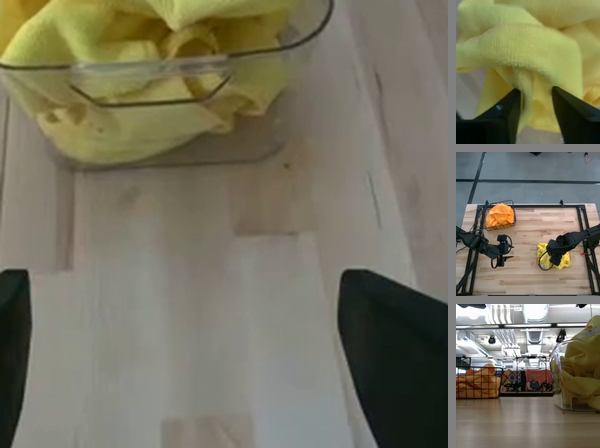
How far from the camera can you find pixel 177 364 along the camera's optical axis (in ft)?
1.07

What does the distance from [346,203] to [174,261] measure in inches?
3.89

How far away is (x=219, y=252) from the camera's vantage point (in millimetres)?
353

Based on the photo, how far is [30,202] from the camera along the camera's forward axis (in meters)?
0.36

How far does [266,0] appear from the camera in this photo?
0.967ft

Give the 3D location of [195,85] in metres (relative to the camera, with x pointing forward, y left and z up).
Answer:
(0.307, 0.014, 0.066)

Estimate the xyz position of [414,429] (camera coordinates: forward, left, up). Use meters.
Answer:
(0.090, -0.024, -0.026)

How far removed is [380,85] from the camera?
0.40m

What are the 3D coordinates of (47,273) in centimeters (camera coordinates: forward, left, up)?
(34.6, 9.6, -2.7)

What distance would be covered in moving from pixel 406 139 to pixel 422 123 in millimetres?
15

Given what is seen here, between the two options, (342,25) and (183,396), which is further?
(342,25)

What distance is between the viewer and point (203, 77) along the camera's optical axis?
30.4 centimetres

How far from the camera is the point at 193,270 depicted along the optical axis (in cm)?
34.8

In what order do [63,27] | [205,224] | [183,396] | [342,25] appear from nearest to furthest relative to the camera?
[63,27] → [183,396] → [205,224] → [342,25]

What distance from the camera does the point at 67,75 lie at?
11.45 inches

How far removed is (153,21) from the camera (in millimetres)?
304

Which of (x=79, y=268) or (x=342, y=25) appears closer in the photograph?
(x=79, y=268)

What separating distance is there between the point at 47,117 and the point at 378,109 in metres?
0.19

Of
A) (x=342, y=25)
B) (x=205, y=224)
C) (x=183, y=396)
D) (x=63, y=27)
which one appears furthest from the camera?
(x=342, y=25)

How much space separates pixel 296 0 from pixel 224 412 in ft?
0.65

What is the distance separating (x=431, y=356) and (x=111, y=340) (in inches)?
10.37
